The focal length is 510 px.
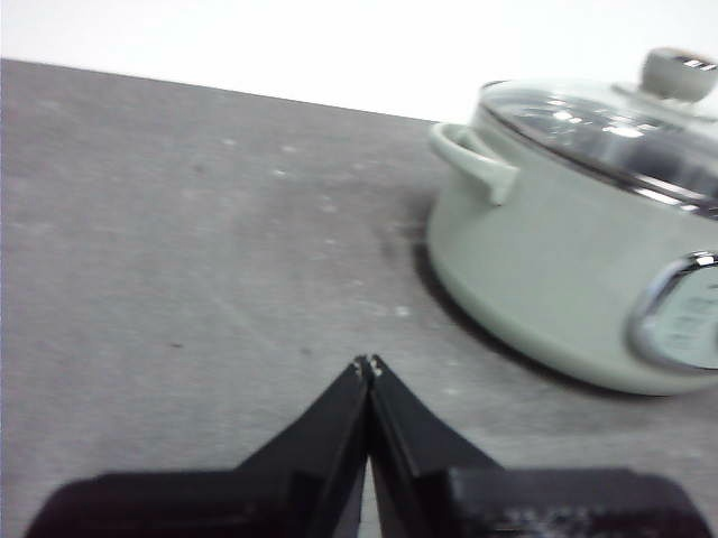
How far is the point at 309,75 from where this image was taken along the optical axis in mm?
747

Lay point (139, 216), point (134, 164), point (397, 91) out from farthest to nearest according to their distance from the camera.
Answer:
point (397, 91) > point (134, 164) > point (139, 216)

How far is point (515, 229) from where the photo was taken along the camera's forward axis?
30.6 centimetres

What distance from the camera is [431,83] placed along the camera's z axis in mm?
802

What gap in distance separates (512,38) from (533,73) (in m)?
0.075

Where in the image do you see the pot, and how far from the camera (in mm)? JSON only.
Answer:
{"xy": [561, 258], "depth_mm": 289}

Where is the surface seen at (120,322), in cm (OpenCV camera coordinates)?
(-14.3, 3.1, 29.8)

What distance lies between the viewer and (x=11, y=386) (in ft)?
0.808

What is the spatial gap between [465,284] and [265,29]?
527mm

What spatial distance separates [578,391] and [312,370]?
0.174m

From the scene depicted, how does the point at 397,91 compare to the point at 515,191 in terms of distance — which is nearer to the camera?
the point at 515,191

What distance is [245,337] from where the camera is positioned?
1.017 feet

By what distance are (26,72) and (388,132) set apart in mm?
452

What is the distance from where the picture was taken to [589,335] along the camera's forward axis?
29.5 centimetres

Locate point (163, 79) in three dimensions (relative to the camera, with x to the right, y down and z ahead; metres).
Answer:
(-0.278, -0.261, 0.699)

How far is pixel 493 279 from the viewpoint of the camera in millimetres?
325

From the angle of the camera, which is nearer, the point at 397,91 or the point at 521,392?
the point at 521,392

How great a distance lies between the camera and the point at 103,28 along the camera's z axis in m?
0.647
